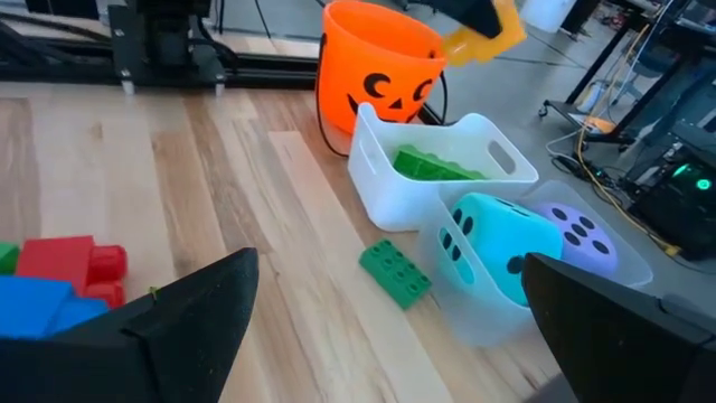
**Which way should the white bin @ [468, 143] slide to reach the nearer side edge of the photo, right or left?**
Right.

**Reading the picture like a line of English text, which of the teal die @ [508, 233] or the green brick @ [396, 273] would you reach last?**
The teal die.

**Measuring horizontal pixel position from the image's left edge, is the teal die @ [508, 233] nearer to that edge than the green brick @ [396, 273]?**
No.

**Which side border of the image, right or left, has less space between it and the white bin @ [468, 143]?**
Right.

